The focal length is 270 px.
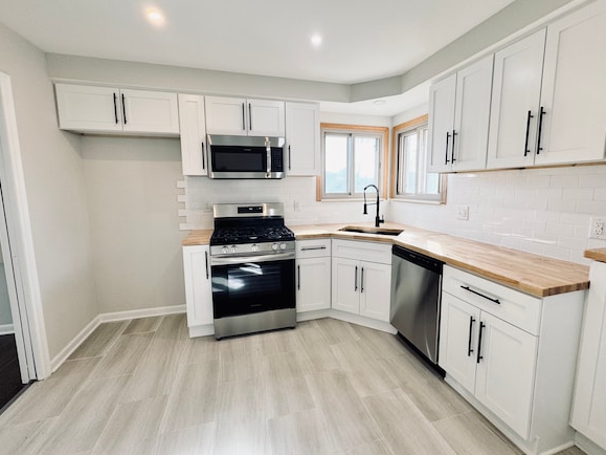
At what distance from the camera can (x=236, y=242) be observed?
8.10ft

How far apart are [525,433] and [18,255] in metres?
3.30

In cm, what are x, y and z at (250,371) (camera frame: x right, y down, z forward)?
(-40, 110, 214)

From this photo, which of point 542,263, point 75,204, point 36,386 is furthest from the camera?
point 75,204

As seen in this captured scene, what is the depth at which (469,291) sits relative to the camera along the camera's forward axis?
1.66 meters

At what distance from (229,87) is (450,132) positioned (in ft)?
6.74

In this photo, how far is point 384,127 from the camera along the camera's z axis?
343cm

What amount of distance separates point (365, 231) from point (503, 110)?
66.1 inches

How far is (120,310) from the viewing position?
305cm

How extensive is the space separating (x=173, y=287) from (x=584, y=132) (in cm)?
360

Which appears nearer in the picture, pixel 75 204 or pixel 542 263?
pixel 542 263

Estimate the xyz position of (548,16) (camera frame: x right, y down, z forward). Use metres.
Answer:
(1.34, -1.15, 1.38)

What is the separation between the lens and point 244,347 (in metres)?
2.47

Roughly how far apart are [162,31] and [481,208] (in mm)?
2841

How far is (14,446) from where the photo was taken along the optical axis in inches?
62.4

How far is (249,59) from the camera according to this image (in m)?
2.33

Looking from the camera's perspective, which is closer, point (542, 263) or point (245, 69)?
point (542, 263)

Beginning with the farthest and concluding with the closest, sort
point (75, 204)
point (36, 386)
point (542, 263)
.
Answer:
point (75, 204)
point (36, 386)
point (542, 263)

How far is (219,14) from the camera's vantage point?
67.6 inches

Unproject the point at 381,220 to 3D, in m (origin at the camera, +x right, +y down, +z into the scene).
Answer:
(0.97, -0.09, 3.29)

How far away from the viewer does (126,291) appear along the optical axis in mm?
3035

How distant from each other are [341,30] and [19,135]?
239cm

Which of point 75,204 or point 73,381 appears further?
point 75,204
